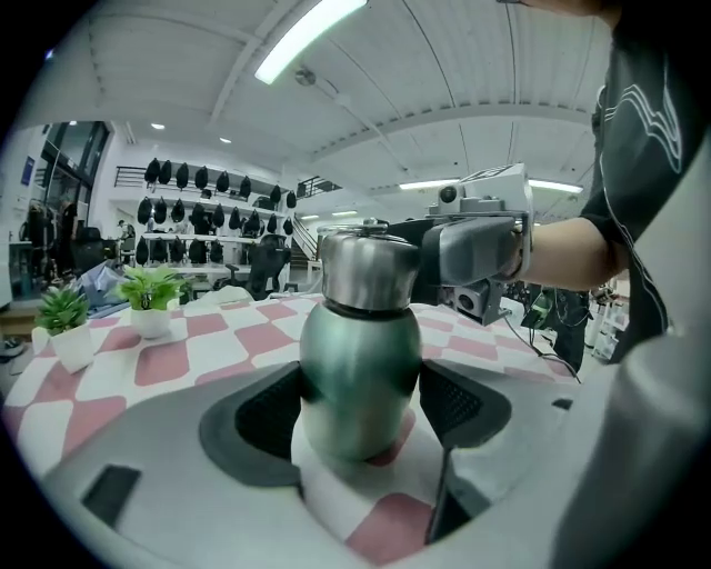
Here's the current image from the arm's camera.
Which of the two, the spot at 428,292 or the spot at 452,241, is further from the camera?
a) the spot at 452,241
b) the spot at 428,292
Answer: b
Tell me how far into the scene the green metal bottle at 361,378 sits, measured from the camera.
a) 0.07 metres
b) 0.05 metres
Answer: a
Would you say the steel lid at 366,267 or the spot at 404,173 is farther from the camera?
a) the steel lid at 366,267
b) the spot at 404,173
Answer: b
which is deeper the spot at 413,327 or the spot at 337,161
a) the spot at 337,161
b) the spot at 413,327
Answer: a
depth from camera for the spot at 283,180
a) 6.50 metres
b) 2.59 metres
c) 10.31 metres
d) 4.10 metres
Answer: b
